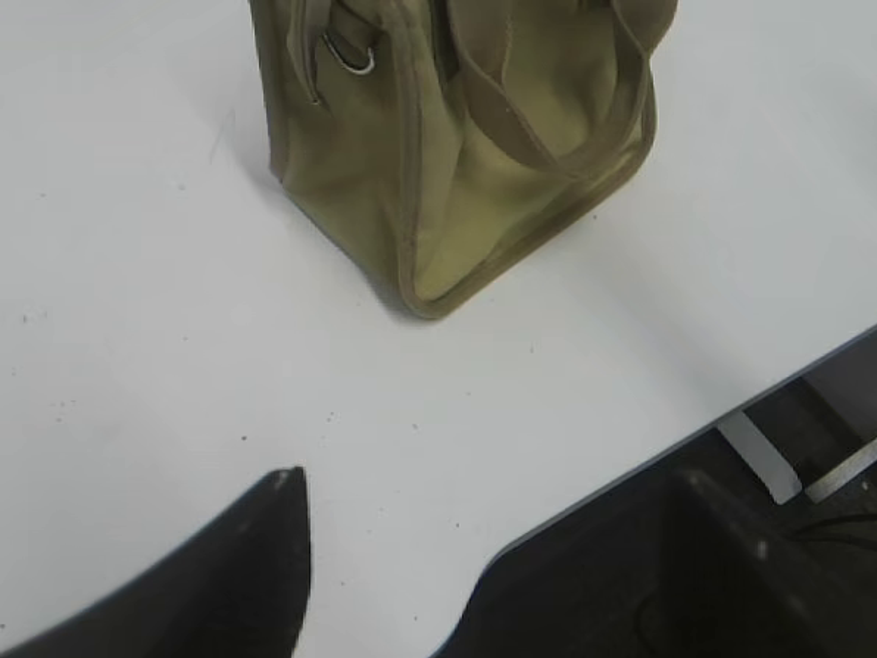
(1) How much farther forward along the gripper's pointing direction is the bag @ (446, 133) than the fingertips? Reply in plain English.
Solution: The axial distance from the jaws to the bag @ (446, 133) is 250 millimetres.
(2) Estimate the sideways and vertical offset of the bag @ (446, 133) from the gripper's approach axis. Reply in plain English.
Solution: The alignment correction needed for the bag @ (446, 133) in the gripper's frame is 15 millimetres to the left and 36 millimetres up.
